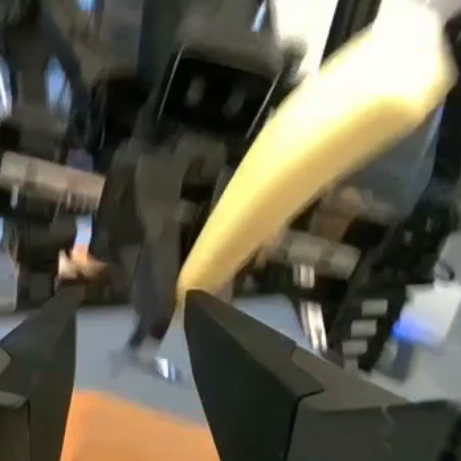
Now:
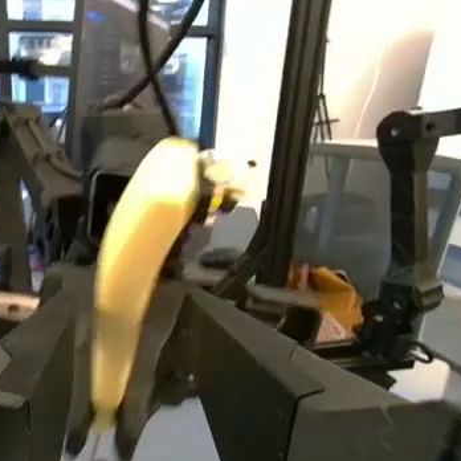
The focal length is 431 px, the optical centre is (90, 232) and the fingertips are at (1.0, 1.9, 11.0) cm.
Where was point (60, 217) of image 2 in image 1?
[108, 96]
